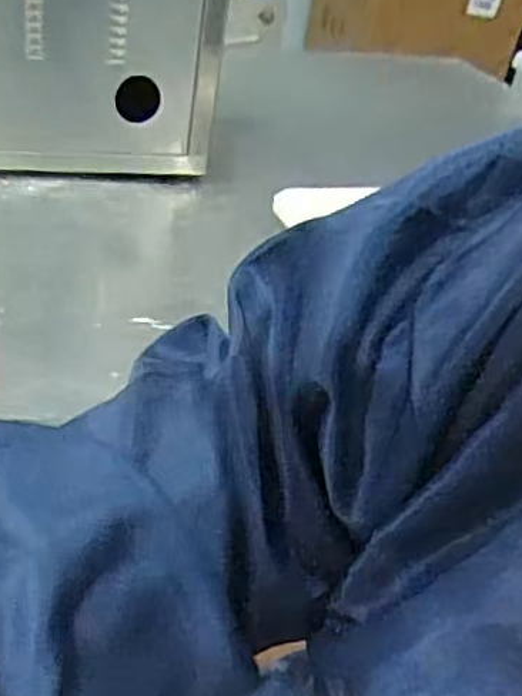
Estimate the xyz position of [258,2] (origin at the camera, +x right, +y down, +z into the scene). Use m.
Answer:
(-0.010, -0.413, 1.040)

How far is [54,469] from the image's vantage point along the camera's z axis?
253mm

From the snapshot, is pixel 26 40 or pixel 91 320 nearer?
pixel 91 320

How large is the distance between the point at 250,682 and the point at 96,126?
700 millimetres

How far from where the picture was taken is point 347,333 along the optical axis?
279 millimetres

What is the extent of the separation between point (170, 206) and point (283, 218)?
134 mm

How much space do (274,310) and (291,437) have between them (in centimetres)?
4.4

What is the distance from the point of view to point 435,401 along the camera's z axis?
0.250 m

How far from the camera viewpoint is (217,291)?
0.705 m

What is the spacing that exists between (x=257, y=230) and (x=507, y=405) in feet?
2.029

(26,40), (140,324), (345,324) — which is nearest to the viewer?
(345,324)

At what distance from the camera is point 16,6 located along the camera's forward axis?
77.1 centimetres

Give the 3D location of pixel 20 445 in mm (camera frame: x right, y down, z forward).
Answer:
(-80, 33, 257)

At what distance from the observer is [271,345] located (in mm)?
282

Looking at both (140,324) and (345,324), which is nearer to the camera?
(345,324)

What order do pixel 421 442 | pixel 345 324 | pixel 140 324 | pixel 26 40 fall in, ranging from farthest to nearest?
1. pixel 26 40
2. pixel 140 324
3. pixel 345 324
4. pixel 421 442

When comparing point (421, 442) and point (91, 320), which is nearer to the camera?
point (421, 442)

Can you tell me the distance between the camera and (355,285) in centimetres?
28.0

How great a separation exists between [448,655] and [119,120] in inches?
29.39

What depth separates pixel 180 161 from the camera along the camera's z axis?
89.0 centimetres

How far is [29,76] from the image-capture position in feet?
2.658

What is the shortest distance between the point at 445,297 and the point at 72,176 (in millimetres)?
674

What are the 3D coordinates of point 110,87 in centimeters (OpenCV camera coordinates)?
(-15.8, -26.5, 84.7)
